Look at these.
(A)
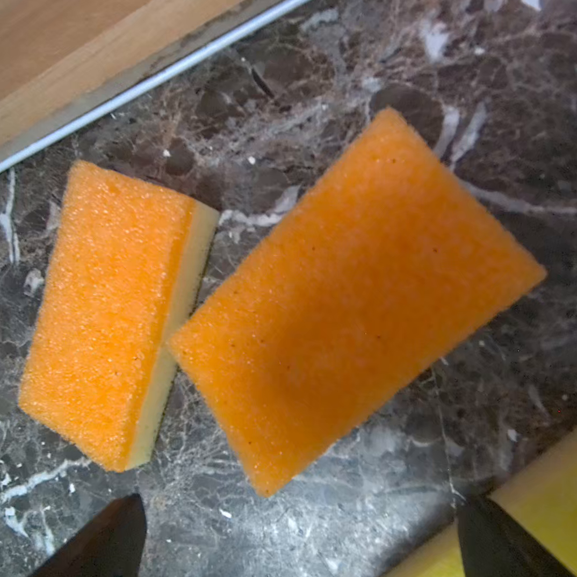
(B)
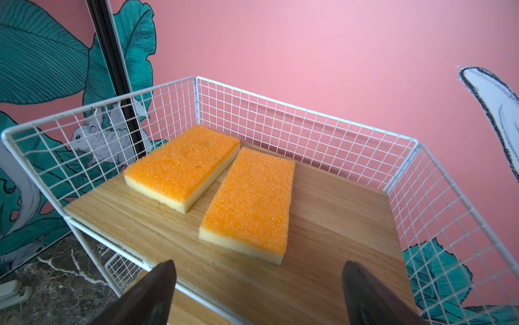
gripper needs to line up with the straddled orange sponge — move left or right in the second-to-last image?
right
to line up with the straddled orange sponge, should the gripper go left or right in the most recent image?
left
